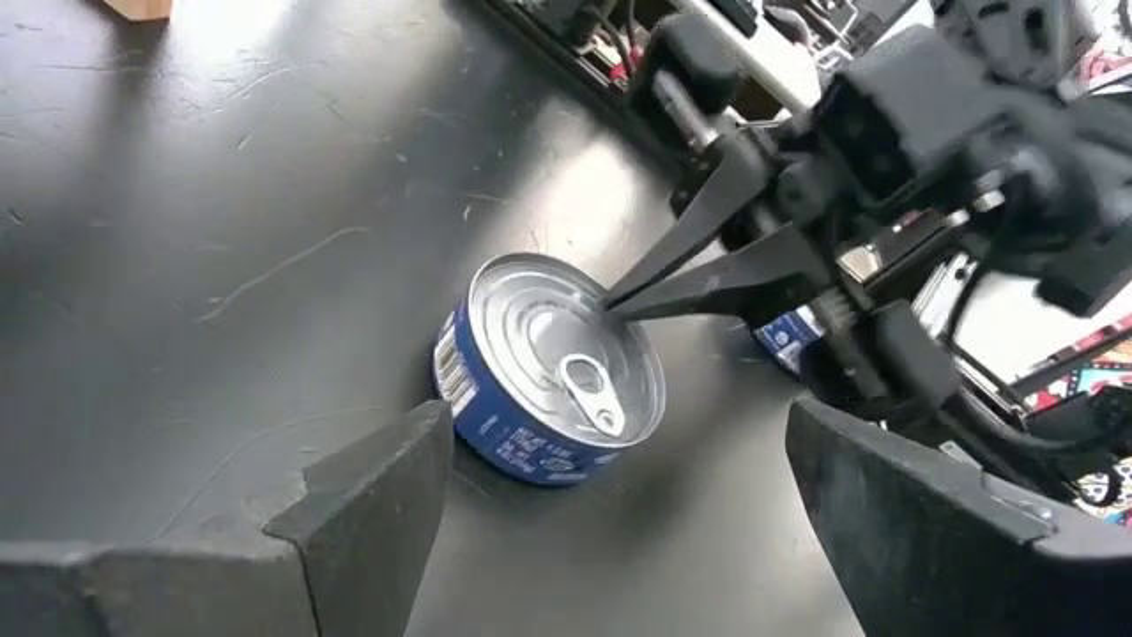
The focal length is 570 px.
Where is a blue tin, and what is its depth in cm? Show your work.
Position in the image: (550, 374)
Endpoints: (466, 298), (620, 452)
Apparent size = √((620 - 466)² + (452 - 298)²) = 218 px
True size ≈ 7.1 cm
Depth = focal length · true size / apparent size = 570 · 7.1 / 218 = 18.6 cm
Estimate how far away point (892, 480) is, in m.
0.077
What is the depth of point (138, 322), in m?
0.159
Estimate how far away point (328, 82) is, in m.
0.277
